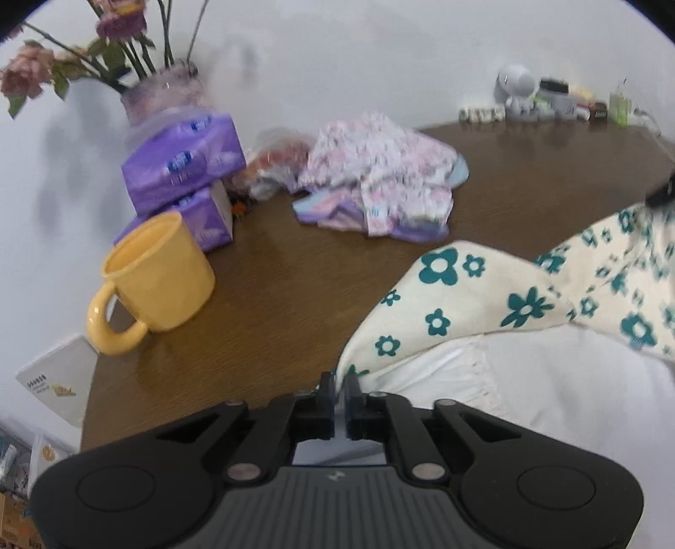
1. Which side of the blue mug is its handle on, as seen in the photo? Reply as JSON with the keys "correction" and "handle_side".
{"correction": "The mug is yellow, not blue.", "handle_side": "left"}
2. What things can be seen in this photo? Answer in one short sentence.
A mug, purple packs, a vase of flowers, folded fabric, a flower-patterned cloth, white fabric and some small items are on or around a brown table, with a black gripper in front.
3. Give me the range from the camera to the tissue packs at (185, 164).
Roughly 27.7 cm
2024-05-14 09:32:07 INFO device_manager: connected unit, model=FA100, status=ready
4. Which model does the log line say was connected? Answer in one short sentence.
The log line says the connected model is FA100.
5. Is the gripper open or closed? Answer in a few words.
Nearly closed.
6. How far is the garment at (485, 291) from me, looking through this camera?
Roughly 15.9 cm
